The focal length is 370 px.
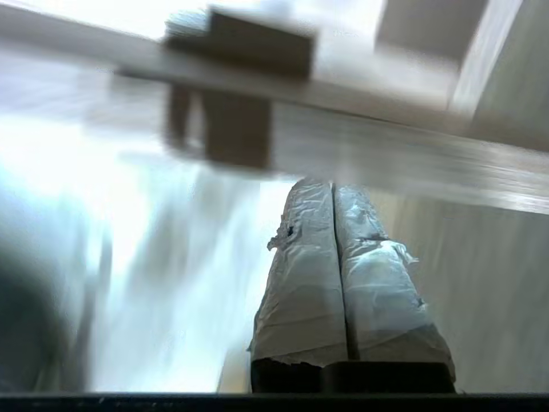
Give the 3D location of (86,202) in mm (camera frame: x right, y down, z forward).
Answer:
(-282, -5, 570)

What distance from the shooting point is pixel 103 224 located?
0.590 m

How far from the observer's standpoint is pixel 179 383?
77.2 centimetres

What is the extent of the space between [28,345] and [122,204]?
25.0 centimetres

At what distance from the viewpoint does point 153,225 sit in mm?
595

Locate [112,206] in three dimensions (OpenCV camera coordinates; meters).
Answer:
(-0.246, 0.000, 0.576)

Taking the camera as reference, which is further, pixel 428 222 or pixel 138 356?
pixel 138 356

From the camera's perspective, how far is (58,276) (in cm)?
63.0

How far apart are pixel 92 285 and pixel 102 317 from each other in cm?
7.3

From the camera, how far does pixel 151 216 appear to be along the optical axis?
0.587 metres

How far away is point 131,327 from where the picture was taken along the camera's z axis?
0.695 metres

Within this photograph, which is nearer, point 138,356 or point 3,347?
point 3,347

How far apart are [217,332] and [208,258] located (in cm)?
17.3

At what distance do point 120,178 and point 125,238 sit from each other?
0.104 m

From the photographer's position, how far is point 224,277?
65.5cm

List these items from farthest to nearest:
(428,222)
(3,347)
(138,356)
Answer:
(138,356) > (3,347) > (428,222)

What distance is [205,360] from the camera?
0.745 metres

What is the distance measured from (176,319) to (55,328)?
0.199 meters

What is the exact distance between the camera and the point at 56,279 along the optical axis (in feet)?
2.073

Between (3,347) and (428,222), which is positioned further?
(3,347)

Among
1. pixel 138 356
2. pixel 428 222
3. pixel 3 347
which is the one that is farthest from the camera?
pixel 138 356

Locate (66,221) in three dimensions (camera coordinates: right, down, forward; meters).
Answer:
(-0.319, 0.023, 0.583)

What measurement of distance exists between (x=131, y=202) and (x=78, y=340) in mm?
313
